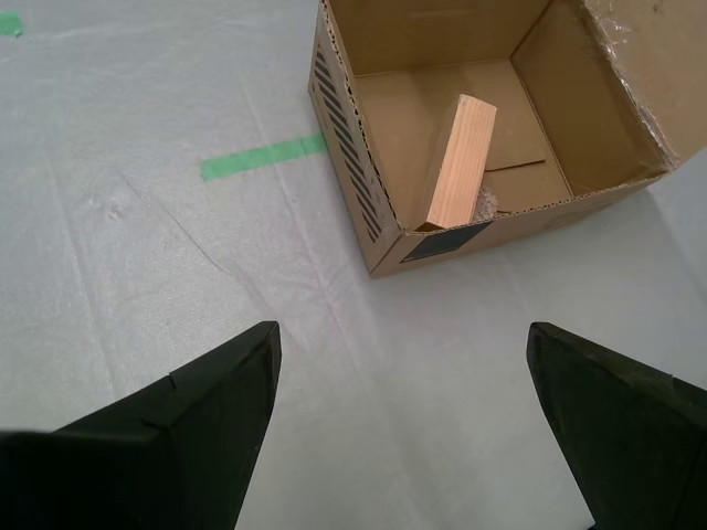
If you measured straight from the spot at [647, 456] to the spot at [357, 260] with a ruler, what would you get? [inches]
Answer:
~12.4 in.
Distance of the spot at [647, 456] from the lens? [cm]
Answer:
~6.7 cm.
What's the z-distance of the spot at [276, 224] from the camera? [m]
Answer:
~0.370 m.
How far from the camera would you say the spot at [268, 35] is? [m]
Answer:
~0.425 m.
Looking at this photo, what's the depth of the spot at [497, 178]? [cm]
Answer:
~42.4 cm.
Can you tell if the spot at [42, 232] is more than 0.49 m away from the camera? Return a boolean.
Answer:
False
